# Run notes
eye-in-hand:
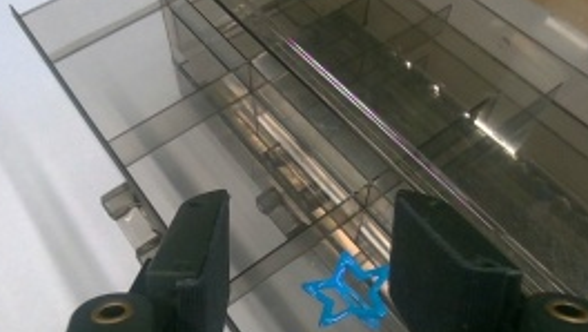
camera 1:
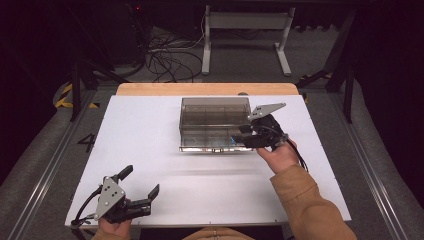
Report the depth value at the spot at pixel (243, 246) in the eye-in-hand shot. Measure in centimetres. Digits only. 24.5
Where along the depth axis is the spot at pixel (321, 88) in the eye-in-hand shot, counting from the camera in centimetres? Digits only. 16.8
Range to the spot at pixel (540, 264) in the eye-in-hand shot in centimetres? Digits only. 13.6
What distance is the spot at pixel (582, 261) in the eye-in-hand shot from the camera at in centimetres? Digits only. 14.5
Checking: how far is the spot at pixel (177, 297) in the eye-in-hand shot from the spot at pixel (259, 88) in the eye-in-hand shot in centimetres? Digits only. 14.5
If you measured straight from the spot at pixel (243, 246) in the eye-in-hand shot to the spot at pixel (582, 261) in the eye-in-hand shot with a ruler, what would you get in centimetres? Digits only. 14.9
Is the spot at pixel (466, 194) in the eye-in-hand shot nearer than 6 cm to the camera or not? No
